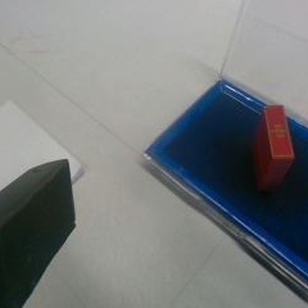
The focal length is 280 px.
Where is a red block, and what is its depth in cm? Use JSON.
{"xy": [274, 148], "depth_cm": 13.5}
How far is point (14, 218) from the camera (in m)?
0.06
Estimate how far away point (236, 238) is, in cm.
17.1
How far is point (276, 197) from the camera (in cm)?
16.6
